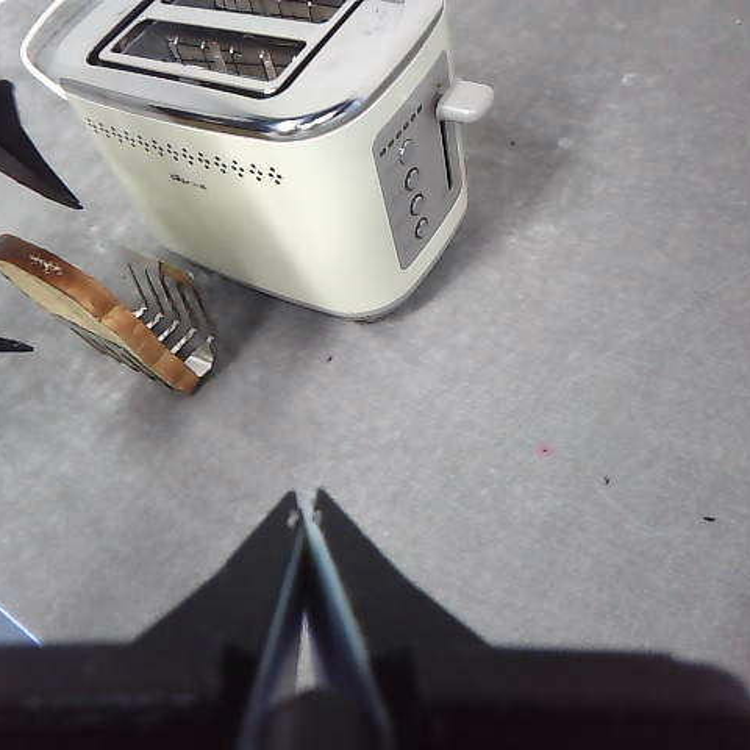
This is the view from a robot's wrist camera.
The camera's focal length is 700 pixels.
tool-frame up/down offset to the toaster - Up by 54 millimetres.
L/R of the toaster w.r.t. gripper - Left.
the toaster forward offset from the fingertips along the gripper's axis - 283 millimetres.
